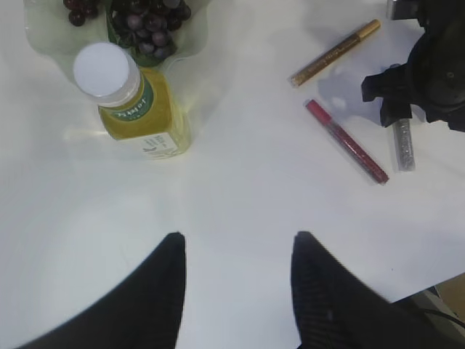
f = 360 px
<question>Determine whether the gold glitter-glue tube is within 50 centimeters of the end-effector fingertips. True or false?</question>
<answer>true</answer>
